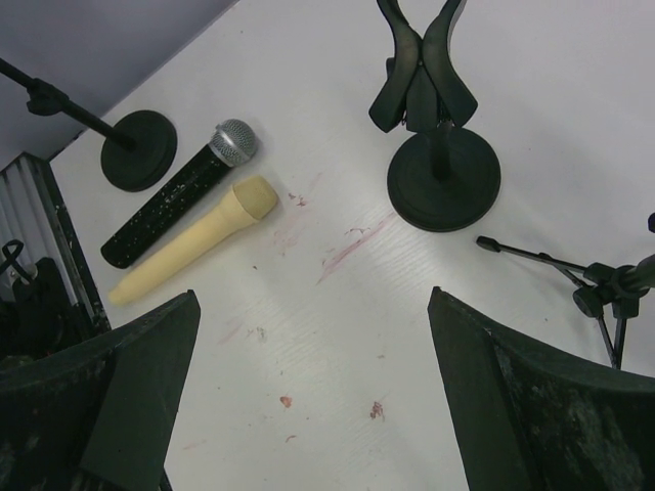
measured fingertip distance to the black microphone @ (230, 148): 13.5 inches
the bare shock-mount stand @ (444, 173) offset from fingertips along pointing direction: 8.5 inches
remaining stroke from fingertips to the cream microphone @ (251, 198): 9.1 inches
the tripod stand @ (619, 286) ahead of fingertips along the tool axis: 2.7 inches
the tripod stand @ (619, 286) left-right offset from the jaws: Right 7.9 inches
the cream microphone @ (251, 198) lateral position vs fingertips: Left 3.0 inches
